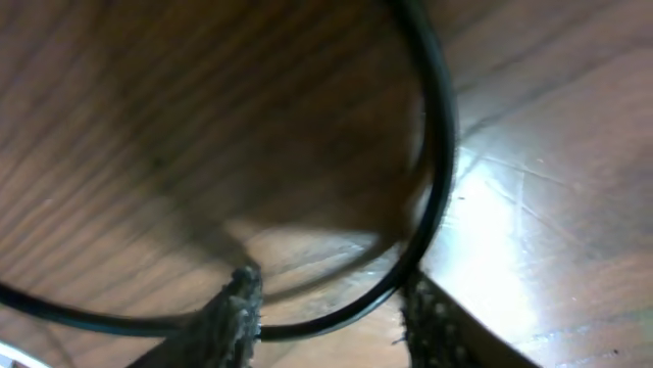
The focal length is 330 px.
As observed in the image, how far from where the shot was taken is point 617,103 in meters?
0.065

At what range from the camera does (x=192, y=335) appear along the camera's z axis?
6.3cm

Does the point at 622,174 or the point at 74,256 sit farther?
the point at 74,256

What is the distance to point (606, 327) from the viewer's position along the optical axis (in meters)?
0.099

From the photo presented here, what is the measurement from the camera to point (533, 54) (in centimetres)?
6.1

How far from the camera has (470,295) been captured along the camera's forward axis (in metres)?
0.096

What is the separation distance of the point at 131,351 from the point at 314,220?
0.096m

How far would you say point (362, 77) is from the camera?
0.216 ft

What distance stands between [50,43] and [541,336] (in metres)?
0.150

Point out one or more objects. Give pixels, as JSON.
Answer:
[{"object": "thin black cord", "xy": [447, 153]}]

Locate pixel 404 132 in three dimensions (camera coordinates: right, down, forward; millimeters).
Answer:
(17, -11, 71)

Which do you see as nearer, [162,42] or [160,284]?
[162,42]

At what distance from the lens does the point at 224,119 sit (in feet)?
0.237

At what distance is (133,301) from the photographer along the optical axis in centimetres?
10.8

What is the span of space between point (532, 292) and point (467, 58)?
0.071m

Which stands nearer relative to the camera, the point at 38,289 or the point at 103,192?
the point at 103,192

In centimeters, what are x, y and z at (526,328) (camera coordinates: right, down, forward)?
(6.3, 4.5, 10.2)

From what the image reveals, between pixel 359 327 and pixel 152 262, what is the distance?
67 mm
